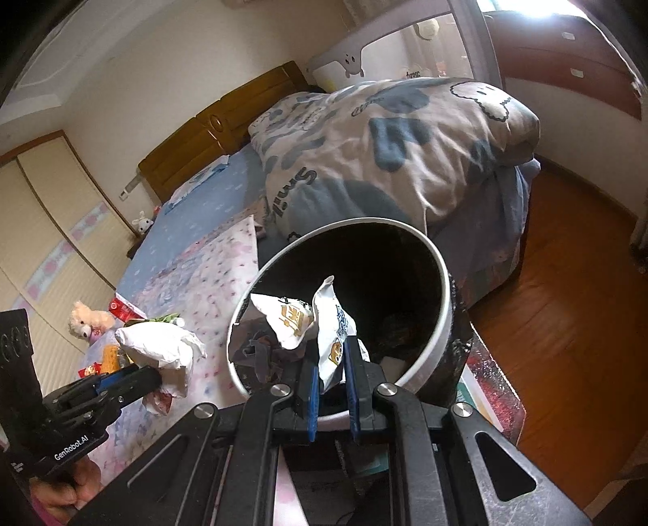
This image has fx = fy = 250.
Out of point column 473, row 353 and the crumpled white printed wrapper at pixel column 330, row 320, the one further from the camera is point column 473, row 353.
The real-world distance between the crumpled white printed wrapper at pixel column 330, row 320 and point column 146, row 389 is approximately 14.7 cm.
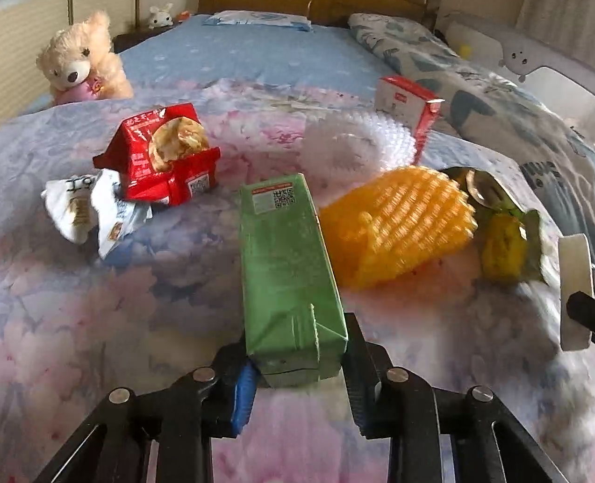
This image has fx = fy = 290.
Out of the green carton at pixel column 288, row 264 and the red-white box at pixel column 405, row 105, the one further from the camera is the red-white box.
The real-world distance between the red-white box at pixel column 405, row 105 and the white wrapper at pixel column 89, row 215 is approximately 22.9 cm.
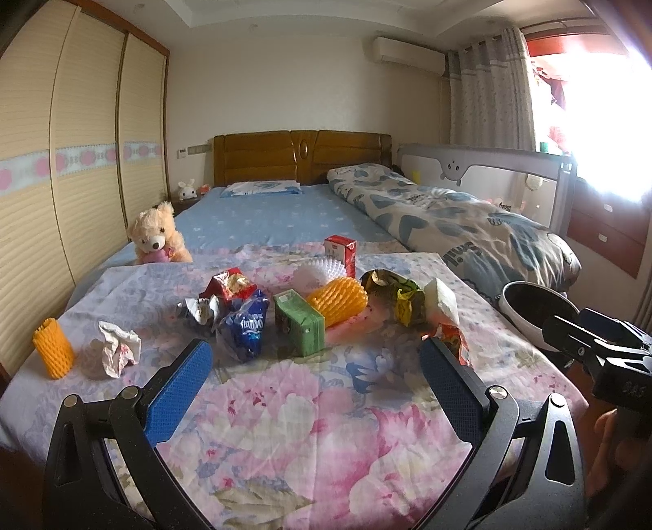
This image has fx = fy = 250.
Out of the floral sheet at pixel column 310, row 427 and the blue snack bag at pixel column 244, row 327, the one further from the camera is the blue snack bag.
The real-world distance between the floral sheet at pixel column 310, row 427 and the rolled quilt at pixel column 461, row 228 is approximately 77.7 cm.
